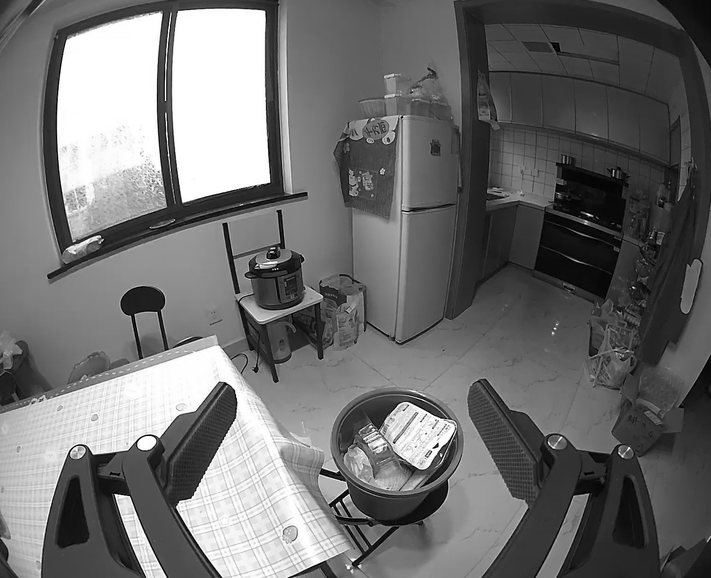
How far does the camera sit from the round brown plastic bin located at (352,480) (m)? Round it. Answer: around 0.4 m
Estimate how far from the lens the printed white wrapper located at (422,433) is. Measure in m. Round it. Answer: around 0.5 m
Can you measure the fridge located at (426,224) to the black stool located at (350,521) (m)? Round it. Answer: around 1.4 m
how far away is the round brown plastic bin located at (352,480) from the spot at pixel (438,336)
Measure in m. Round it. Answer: around 1.6 m
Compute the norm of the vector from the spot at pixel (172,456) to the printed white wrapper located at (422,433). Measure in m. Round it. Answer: around 0.5 m
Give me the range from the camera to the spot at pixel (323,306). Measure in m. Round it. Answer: around 1.8 m
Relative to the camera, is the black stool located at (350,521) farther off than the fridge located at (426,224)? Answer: no
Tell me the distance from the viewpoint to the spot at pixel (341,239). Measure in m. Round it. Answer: around 1.9 m
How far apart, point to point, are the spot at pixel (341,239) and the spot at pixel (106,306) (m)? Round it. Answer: around 1.5 m
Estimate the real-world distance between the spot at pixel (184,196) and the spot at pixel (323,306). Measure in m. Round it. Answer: around 1.1 m
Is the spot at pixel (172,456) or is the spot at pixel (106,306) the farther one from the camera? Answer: the spot at pixel (106,306)
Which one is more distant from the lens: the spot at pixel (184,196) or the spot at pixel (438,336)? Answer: the spot at pixel (438,336)
